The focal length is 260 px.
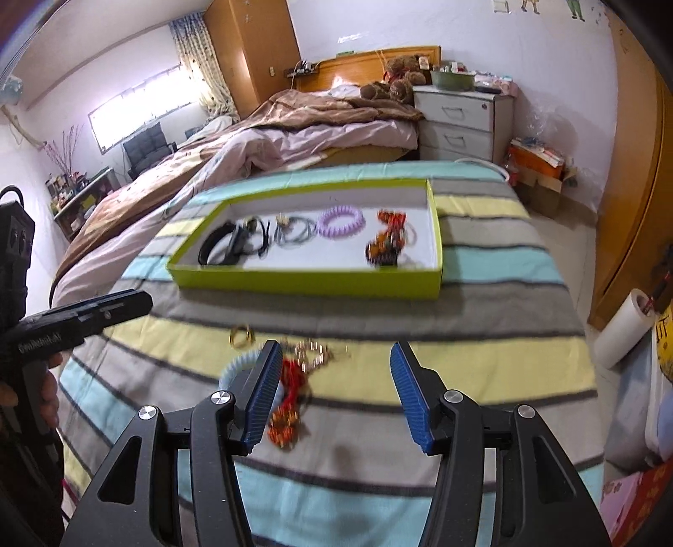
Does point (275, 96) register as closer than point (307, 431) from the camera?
No

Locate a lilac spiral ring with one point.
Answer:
(341, 222)

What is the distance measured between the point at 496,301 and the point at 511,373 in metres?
0.060

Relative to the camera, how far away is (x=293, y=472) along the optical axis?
0.121m

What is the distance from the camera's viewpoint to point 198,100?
2.020 m

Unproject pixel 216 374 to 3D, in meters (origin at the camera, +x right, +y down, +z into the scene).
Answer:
(-0.093, 0.073, 0.181)

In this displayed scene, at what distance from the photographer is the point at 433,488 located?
0.330 feet

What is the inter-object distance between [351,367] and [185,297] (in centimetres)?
19.9

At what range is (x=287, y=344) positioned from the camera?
19.0cm

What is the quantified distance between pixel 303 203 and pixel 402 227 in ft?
0.476

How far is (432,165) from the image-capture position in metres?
0.354

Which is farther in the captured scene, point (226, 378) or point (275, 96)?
point (275, 96)

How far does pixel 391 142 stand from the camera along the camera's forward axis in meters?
0.988

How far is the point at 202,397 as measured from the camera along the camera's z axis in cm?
16.7

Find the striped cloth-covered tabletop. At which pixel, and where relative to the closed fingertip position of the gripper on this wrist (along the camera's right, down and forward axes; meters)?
(484, 303), offset (0.115, -0.020, 0.047)

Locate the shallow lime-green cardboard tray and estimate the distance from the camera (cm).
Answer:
(303,282), 20.6 cm

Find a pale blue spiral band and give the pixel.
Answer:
[238, 366]

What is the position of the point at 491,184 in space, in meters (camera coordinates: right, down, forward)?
(0.220, -0.138, 0.297)

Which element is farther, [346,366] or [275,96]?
[275,96]

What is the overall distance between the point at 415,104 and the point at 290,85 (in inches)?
62.75

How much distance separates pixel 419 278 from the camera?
0.579ft

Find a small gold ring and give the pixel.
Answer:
[242, 337]
